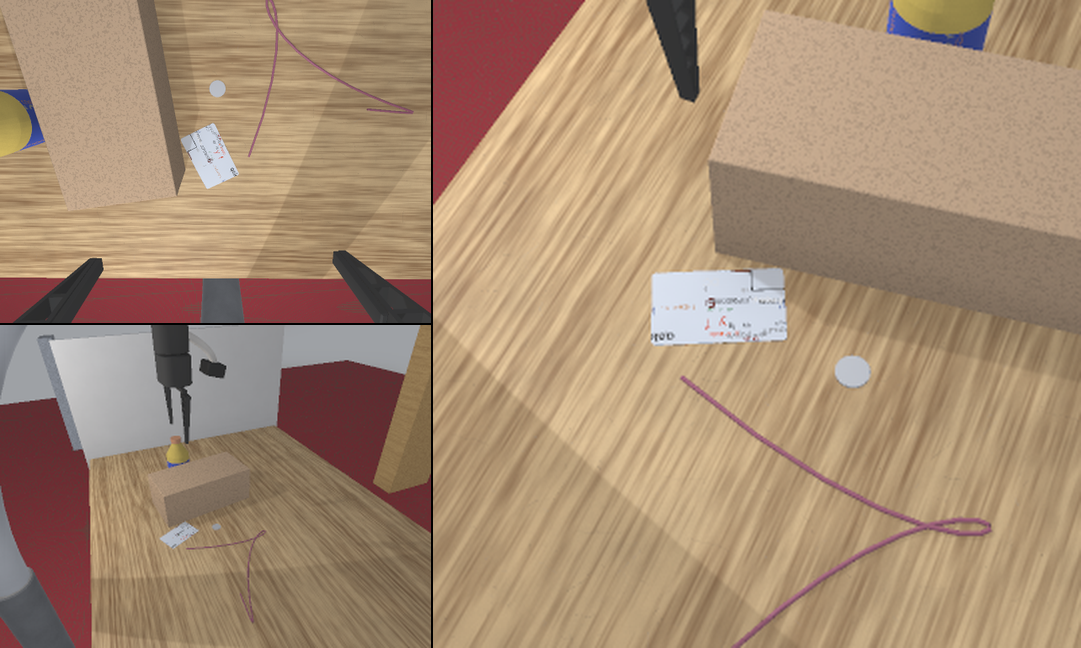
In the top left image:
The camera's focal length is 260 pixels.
Question: At what distance from the camera does the card located at (210,156) appear? Use m.
Answer: Around 0.385 m.

Question: Work out how far the card located at (210,156) is from the bottle located at (18,122). Use m.
Answer: Around 0.226 m.

Question: For the log: distance between the box located at (99,97) and the spot at (267,212)? Use m.
Answer: Around 0.285 m.

Question: How far would I have to move to get from the coin located at (217,88) to the spot at (320,45) in a straight line? Use m.
Answer: Around 0.146 m.

Question: is the coin located at (217,88) behind the box located at (99,97) depth-wise
Answer: Yep.

